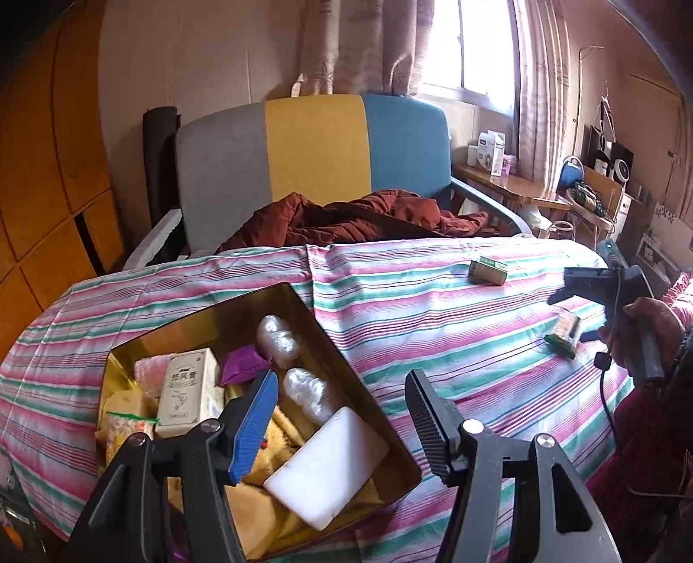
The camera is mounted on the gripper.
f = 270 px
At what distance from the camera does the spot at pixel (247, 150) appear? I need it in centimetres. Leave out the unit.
82.2
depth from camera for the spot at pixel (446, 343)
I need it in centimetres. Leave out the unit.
31.8
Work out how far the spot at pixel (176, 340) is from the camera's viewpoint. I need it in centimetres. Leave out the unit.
29.8
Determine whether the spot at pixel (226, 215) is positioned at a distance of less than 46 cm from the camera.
No
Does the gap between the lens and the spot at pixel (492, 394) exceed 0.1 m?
Yes
